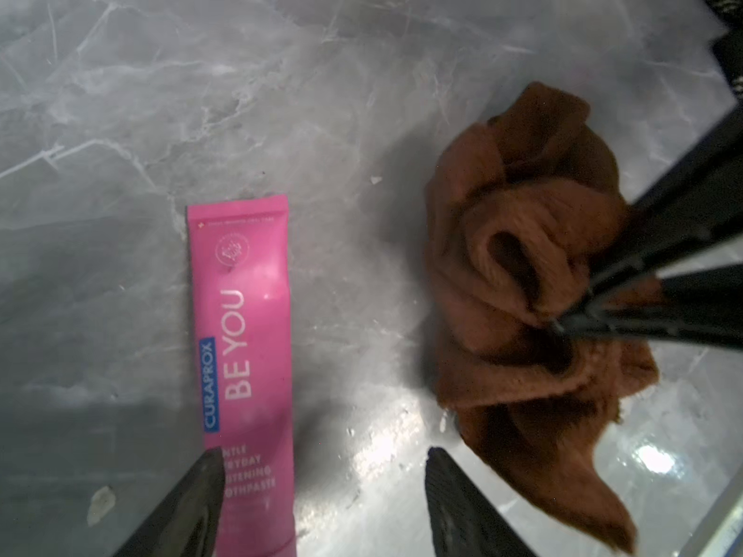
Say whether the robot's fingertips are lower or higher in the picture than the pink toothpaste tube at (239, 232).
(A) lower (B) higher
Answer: A
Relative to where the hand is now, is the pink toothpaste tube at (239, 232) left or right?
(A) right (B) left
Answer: B
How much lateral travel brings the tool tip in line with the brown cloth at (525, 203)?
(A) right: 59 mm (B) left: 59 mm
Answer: A
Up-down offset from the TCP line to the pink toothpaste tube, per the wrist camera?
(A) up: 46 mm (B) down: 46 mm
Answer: A
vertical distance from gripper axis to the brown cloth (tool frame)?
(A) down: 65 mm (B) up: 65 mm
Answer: B
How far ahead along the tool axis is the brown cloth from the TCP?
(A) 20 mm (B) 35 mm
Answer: B
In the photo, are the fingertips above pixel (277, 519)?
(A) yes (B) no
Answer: A
